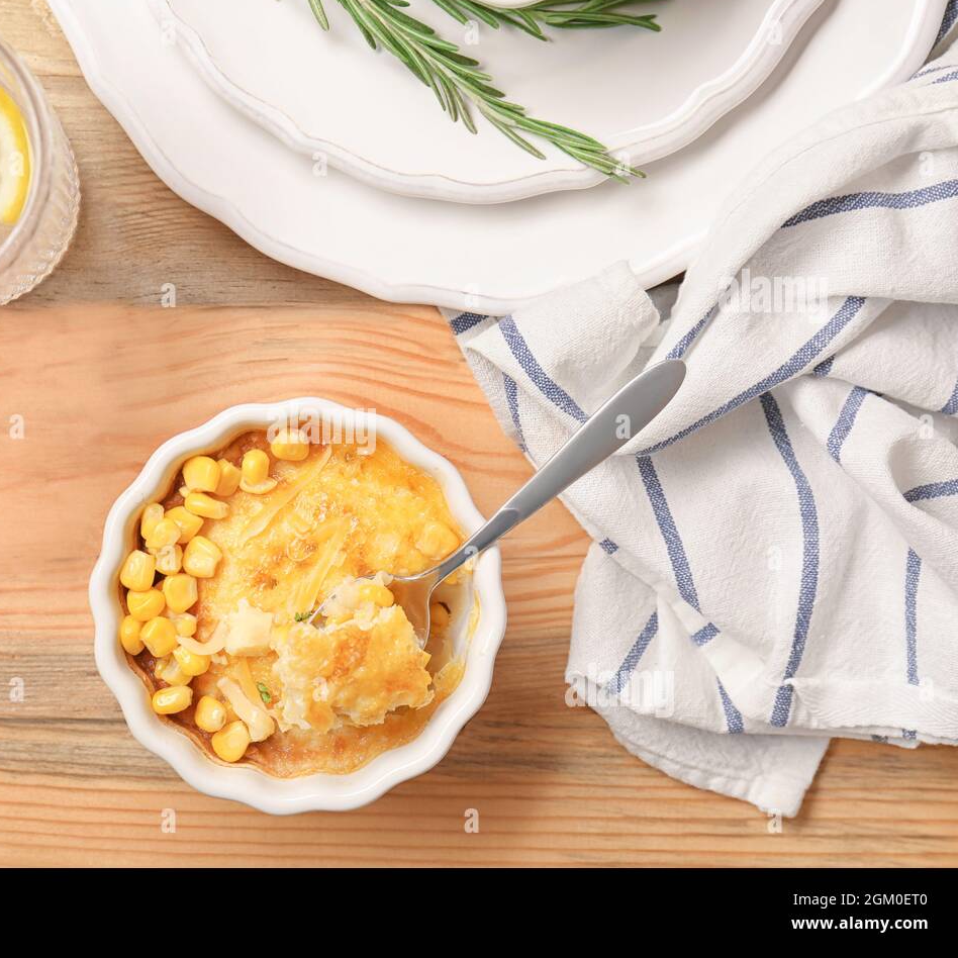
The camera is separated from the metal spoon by 38.9 centimetres.
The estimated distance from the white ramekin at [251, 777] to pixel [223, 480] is 8.5 centimetres.
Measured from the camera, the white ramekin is 40.5 centimetres away.
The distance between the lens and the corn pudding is 41.0 centimetres.
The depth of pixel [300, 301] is 44.0 centimetres.
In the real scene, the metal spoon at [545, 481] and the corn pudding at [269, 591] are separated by 8.5 centimetres, point to point.
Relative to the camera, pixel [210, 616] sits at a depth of 41.2 centimetres.
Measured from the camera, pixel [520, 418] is 43.0 centimetres away.
